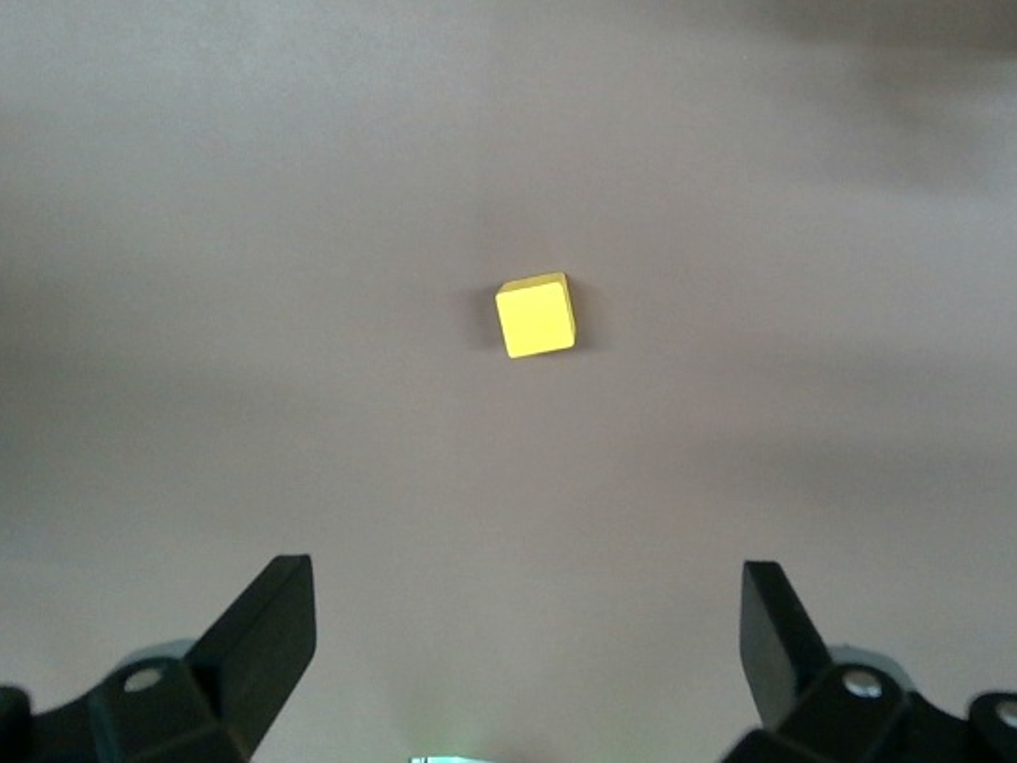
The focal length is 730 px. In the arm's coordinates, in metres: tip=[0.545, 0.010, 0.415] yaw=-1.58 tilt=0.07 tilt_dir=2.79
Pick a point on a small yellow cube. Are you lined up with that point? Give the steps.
Small yellow cube: pixel (533, 306)
Going straight down, the gripper lands at: (576, 293)
Error right in the image ≈ -0.029 m
Error up in the image ≈ -0.001 m
Image right, in the arm's axes = (cos(yaw), sin(yaw)) = (cos(-1.58), sin(-1.58)) = (-0.009, -1.000)
Image up, in the arm's axes = (-sin(yaw), cos(yaw)) = (1.000, -0.009)
Move = error right × image right + error up × image up = -0.029 × (-0.009, -1.000) + (-0.001) × (1.000, -0.009) = (-0.001, 0.029) m
Goal = tip + move = (0.545, 0.010) + (-0.001, 0.029) = (0.544, 0.039) m
Distance to move = √((-0.001)² + 0.029²) = 0.029 m
Lined up (within 0.02 m)? 0.029 ≥ 0.02, so no
